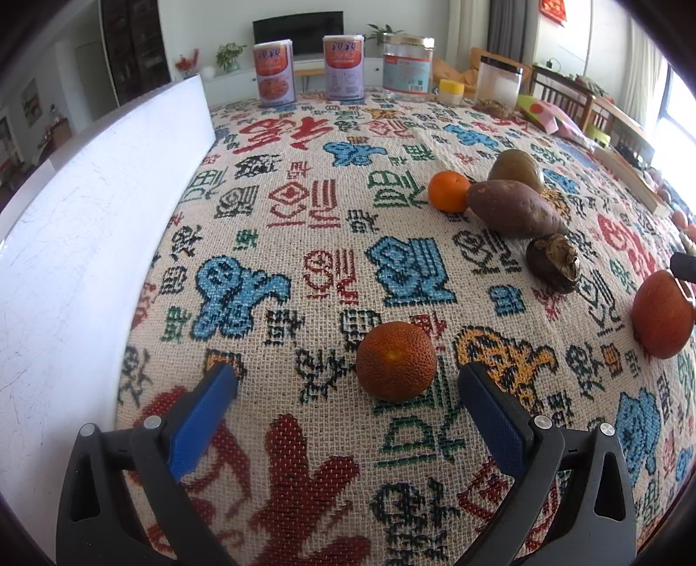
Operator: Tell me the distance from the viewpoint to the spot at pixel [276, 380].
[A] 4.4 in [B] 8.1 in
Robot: A
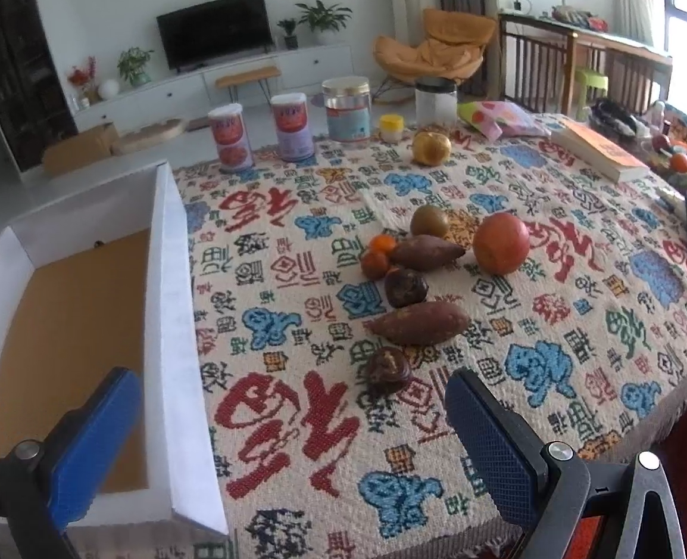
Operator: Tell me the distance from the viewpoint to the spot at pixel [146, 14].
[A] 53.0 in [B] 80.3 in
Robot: B
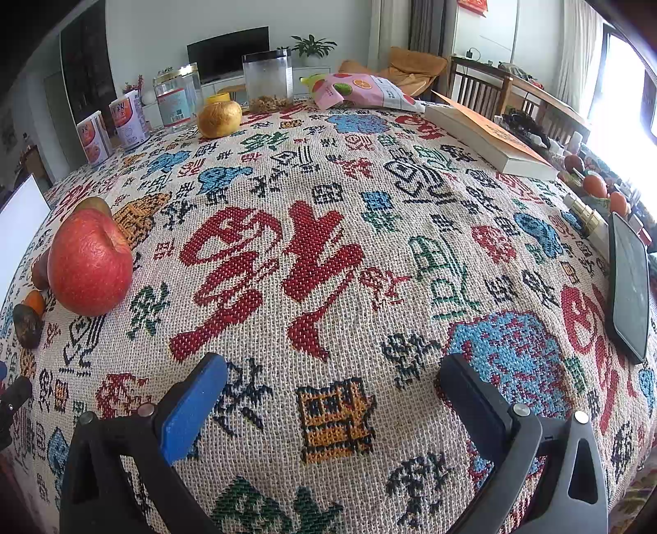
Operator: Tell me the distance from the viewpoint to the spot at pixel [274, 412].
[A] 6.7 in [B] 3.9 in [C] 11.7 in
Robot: B
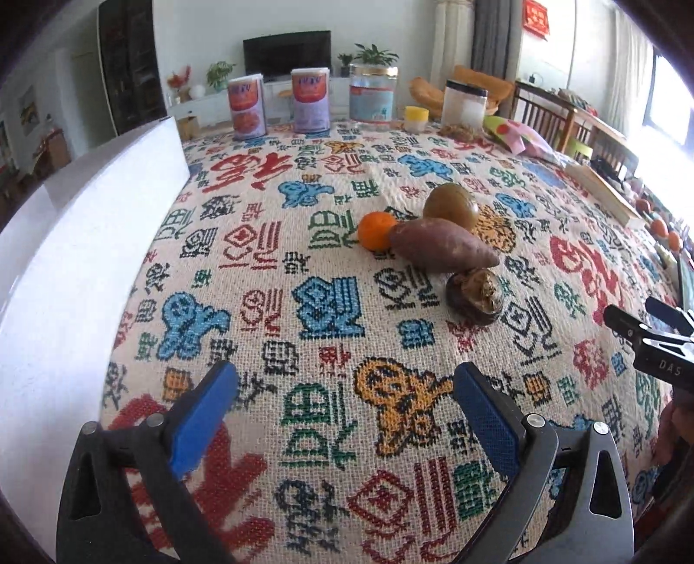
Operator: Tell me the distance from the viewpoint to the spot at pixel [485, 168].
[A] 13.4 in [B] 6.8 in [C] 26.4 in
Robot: A
